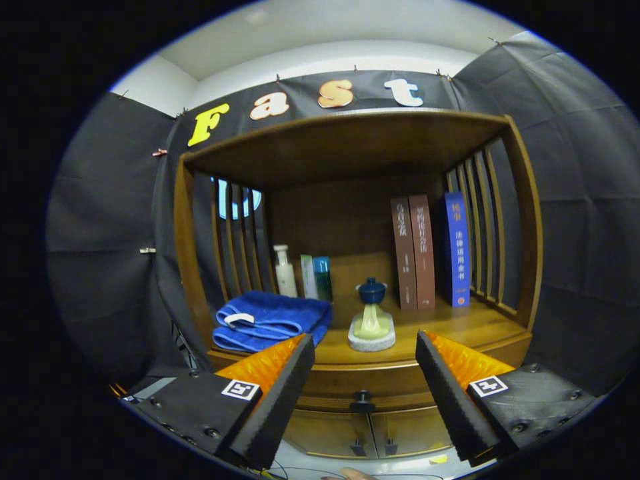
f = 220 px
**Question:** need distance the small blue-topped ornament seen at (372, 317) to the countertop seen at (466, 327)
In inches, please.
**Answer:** 6.4

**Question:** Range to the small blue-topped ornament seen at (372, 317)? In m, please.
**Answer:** 0.301

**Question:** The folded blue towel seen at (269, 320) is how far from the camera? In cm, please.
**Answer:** 32.2

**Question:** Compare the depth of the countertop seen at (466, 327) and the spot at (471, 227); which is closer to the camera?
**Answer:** countertop seen at (466, 327)

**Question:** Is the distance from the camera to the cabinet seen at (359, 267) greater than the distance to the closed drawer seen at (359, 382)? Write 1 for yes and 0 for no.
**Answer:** 1

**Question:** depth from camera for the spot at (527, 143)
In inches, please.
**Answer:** 20.4

